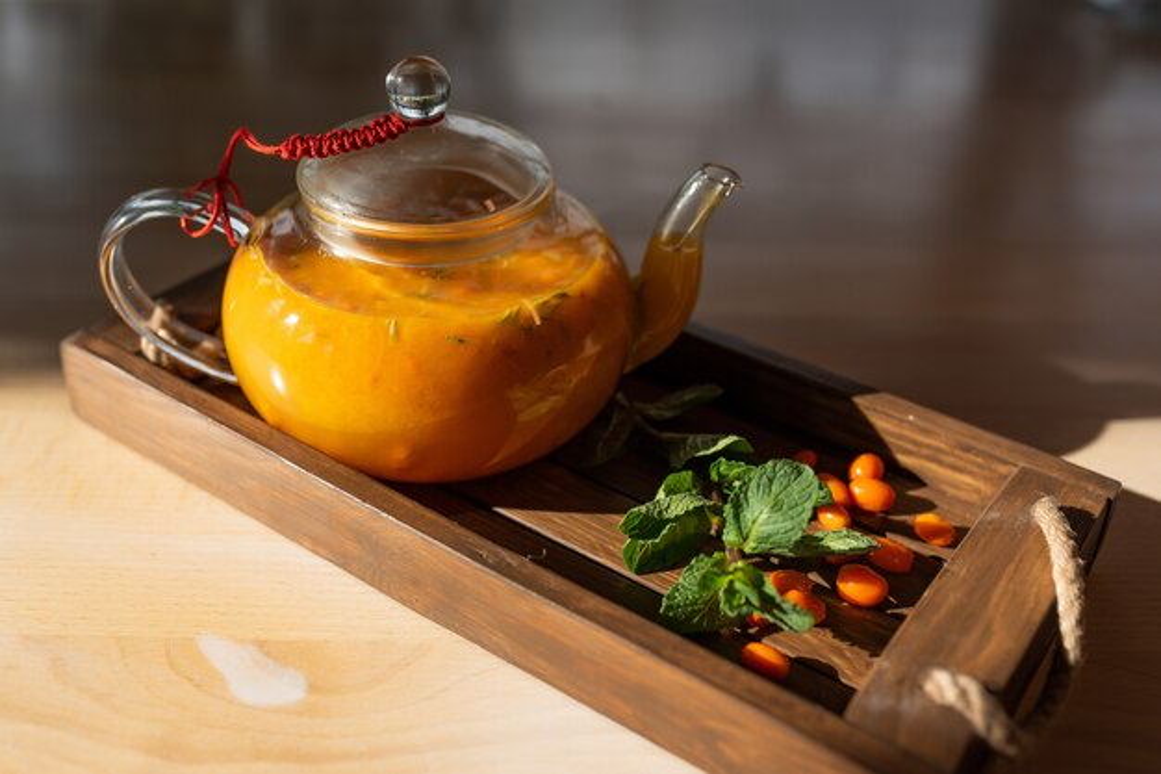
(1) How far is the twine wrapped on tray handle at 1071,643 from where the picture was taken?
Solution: Roughly 61.8 cm
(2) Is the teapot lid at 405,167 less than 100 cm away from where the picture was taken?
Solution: Yes
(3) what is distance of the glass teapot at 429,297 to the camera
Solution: Roughly 66.6 cm
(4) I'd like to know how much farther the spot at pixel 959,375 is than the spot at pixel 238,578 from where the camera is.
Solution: Roughly 12.3 cm
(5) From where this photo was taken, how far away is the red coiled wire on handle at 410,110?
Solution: Roughly 67.8 cm
